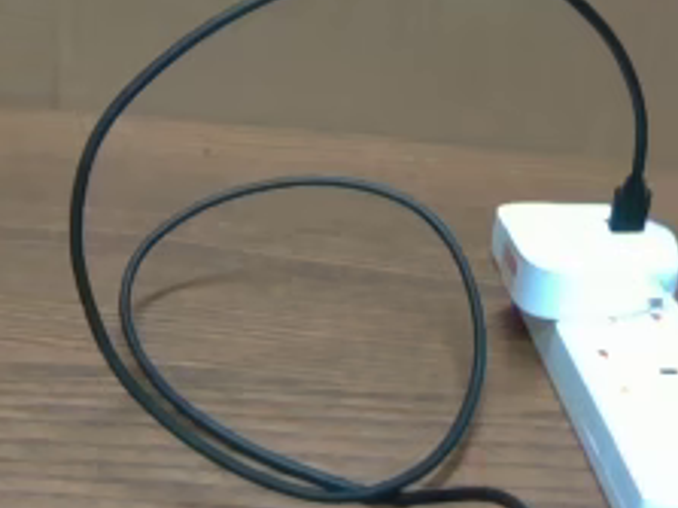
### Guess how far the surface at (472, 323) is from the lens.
Approx. 45.0cm

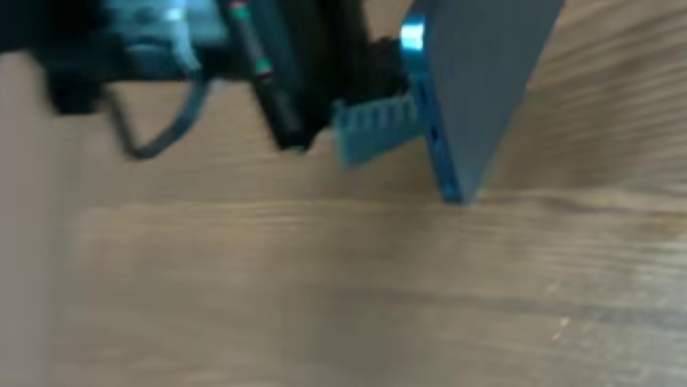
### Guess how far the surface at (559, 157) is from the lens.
Approx. 42.9cm

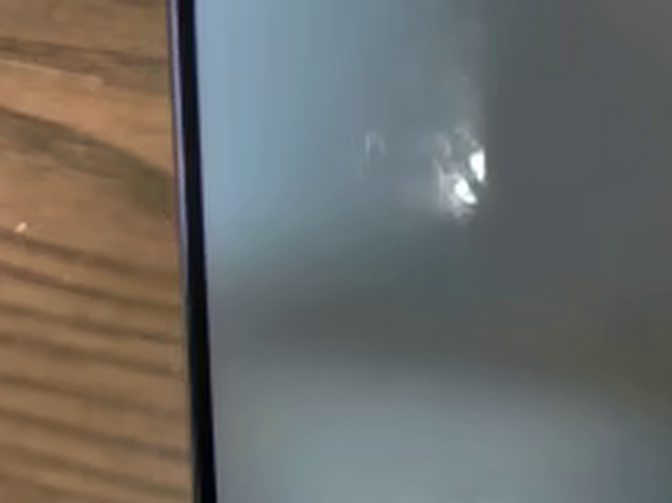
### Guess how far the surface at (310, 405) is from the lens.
Approx. 8.8cm

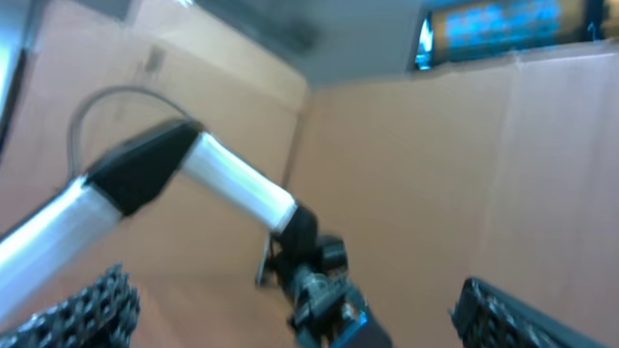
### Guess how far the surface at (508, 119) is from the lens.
Approx. 67.0cm

